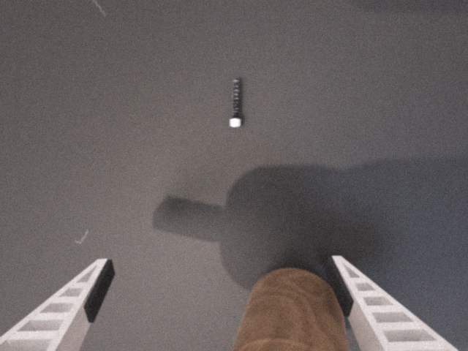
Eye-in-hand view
What's the left-right, up-down, front-back correction to get the jaws on the bolt? Measure in centimetres. A rough figure will do.
Answer:
1 cm to the right, 5 cm up and 3 cm forward
find the forward offset of the spot at pixel (215,131) from the fingertips along the approach axis
Measure in centimetres. A rough figure will do.
Answer:
approx. 3 cm
how much do we translate the arm in the plane at right angles to the fingers to target the spot at pixel (40,31)
Measure in centimetres. A rough figure will do.
Answer:
8 cm to the left and 8 cm up
Which way must you shift to be aligned with the cylinder: left or right?
Answer:
right
Depth reading at the cylinder? Measure in centimetres. A rough figure will do.
Answer:
approx. 9 cm
The spot at pixel (189,228) sits on which side of the fingers, left or right?
Answer:
left
Up or down, and how much, to bring the fingers in line with the spot at pixel (215,131) in the wrist camera picture? Measure in centimetres. A rough figure will do.
Answer:
4 cm up
